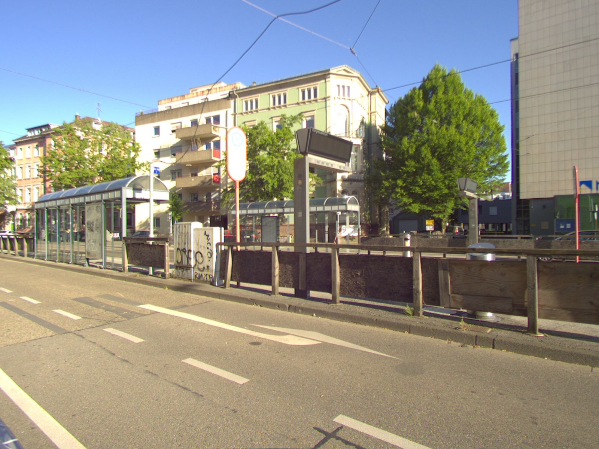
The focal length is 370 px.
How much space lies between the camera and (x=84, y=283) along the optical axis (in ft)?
32.5

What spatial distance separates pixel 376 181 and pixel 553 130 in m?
16.0

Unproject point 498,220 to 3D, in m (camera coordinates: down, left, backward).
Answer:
(-0.70, -33.88, -66.04)

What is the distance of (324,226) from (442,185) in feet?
36.7

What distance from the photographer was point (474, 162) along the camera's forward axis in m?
31.0

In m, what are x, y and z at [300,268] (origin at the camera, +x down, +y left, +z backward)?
(0.80, -0.01, -7.03)

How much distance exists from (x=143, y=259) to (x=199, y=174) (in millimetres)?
33190

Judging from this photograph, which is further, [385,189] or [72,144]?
[72,144]

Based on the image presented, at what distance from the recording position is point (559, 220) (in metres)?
29.4

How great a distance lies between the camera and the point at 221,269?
8.57 m

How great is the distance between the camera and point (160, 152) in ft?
147

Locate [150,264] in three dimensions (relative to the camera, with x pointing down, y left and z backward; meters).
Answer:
(1.09, 4.19, -10.24)

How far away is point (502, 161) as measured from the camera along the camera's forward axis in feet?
107

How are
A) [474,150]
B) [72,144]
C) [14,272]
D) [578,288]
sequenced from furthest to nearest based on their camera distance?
[72,144]
[474,150]
[14,272]
[578,288]

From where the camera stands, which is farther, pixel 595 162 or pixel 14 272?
pixel 595 162

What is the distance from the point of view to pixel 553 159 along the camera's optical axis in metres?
33.6

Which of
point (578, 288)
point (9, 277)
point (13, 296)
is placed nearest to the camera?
point (578, 288)

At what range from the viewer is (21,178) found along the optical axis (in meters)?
58.3

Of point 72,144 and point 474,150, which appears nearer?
point 474,150

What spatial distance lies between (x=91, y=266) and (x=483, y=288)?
42.5 ft

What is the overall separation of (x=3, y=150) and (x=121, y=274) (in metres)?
61.5

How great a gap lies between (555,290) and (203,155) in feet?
127

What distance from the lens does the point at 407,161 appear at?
98.5 feet
